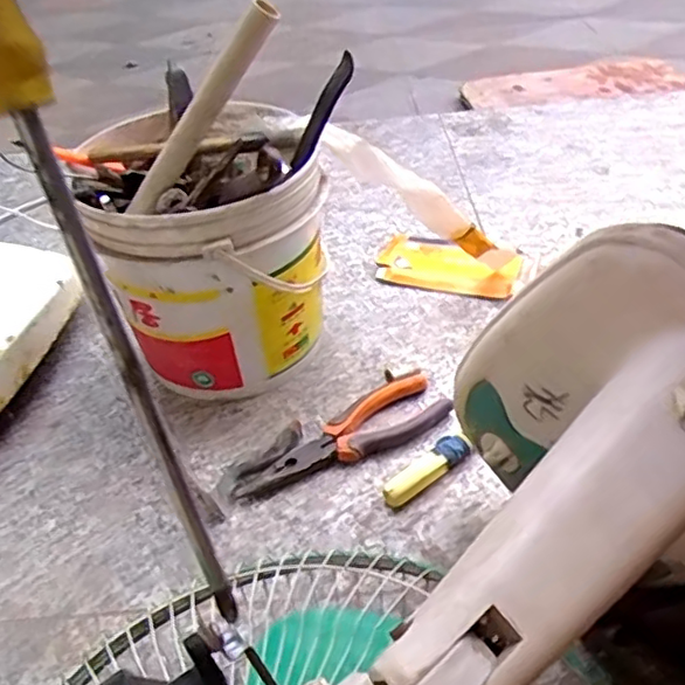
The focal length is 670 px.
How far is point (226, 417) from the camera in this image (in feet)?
1.890

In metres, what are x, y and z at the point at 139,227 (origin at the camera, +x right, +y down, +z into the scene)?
(-0.138, -0.078, 0.456)

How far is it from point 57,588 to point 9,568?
4.1cm

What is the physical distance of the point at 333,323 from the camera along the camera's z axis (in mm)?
668

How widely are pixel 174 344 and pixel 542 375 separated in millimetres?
306

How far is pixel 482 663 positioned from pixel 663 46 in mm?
1923

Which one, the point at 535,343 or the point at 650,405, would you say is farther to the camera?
the point at 535,343

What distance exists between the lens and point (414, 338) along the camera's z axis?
641mm

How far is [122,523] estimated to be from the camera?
49.7cm

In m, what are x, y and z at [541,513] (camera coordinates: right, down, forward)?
(0.073, 0.063, 0.247)

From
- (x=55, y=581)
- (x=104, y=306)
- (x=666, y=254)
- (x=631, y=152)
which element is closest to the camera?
(x=104, y=306)

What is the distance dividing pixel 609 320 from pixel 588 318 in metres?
0.011

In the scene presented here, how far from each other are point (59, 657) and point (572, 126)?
0.886 meters

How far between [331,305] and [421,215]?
142 millimetres

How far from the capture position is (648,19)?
5.789 ft

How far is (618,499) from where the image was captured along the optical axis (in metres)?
0.247

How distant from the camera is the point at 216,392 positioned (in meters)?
0.583

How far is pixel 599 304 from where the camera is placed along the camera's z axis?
0.314 meters

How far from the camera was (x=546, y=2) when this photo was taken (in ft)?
6.006

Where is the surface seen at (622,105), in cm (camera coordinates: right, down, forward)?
(40.9, -34.6, 98.1)

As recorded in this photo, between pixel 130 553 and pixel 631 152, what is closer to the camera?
pixel 130 553

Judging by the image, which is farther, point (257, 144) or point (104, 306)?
point (257, 144)

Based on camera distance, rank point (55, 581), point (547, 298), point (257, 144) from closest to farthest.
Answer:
point (547, 298)
point (55, 581)
point (257, 144)
